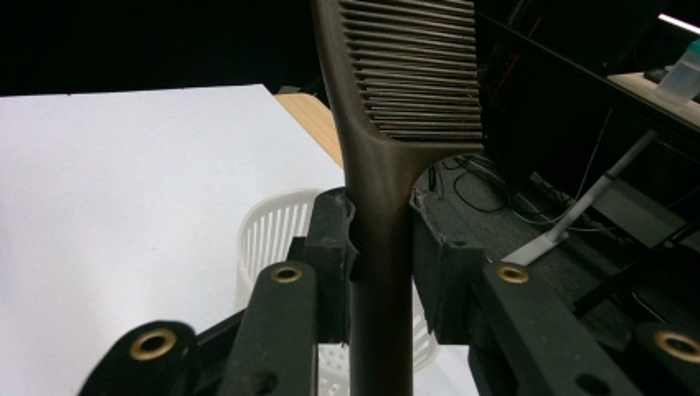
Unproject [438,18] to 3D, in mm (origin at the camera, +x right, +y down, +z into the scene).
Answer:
(26, -52, 103)

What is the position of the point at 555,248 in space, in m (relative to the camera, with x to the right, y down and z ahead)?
(0.896, 0.221, 1.553)

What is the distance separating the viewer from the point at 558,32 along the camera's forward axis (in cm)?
145.9

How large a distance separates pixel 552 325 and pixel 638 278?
1.065 meters

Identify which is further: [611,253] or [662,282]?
[611,253]

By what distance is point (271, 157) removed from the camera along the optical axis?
43.1 centimetres

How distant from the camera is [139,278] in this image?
27.5 cm

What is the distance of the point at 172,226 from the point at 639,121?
940 millimetres

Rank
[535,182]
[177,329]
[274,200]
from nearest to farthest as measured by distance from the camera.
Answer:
1. [177,329]
2. [274,200]
3. [535,182]

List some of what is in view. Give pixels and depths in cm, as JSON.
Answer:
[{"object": "dark brown comb", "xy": [388, 155], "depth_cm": 9.6}]

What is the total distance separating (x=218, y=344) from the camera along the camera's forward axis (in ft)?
0.213

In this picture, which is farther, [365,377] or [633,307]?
[633,307]

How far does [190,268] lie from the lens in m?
0.293

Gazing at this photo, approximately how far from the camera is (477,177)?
1.841 m

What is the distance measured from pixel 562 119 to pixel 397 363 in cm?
155.6

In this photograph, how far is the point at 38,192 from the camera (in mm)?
307

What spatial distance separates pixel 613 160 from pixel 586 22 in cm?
53.6

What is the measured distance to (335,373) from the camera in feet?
0.553
